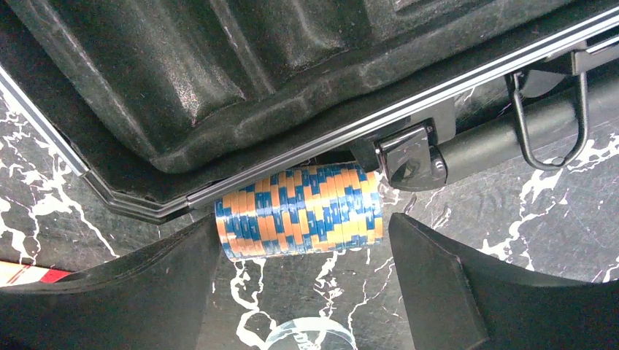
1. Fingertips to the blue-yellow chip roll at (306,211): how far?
2.4 cm in a straight line.
